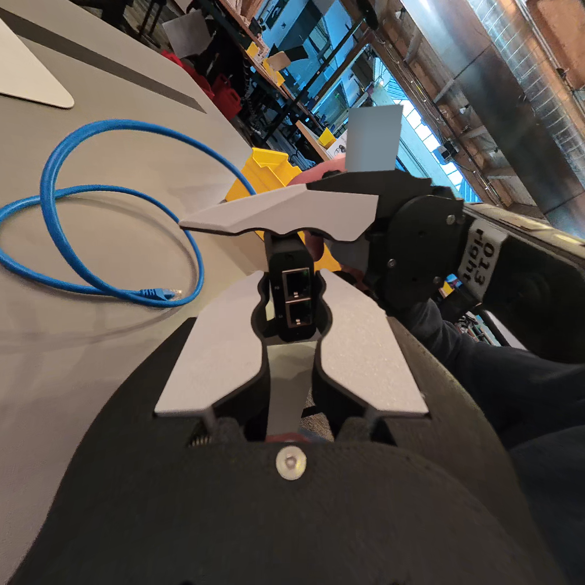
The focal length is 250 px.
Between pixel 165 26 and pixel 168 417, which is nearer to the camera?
pixel 168 417

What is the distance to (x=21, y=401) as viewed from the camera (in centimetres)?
14.0

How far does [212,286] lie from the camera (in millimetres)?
302

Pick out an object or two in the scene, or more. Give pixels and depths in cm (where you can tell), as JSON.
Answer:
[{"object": "black switch", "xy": [292, 303], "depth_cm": 12.2}, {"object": "blue cord", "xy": [120, 122]}, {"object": "yellow bin", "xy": [269, 171], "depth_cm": 39.6}]

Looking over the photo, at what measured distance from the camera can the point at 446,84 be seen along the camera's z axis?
478.5 cm

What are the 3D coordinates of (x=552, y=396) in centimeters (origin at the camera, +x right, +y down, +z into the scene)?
(31.0, 12.4, 29.2)

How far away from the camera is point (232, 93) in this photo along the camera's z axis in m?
2.88

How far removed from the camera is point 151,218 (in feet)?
0.96

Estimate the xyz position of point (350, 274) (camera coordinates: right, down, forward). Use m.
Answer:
(0.044, -0.014, 0.187)

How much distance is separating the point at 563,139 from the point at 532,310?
172.96 inches

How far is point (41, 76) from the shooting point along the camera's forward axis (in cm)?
28.8

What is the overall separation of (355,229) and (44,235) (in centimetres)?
24.3

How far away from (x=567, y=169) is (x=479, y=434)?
477.4cm

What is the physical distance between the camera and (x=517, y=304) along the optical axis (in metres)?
0.11

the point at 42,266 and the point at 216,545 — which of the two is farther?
the point at 42,266

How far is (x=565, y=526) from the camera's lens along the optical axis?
195 millimetres

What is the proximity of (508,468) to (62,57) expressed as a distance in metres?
0.59

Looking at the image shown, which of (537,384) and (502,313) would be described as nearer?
(502,313)
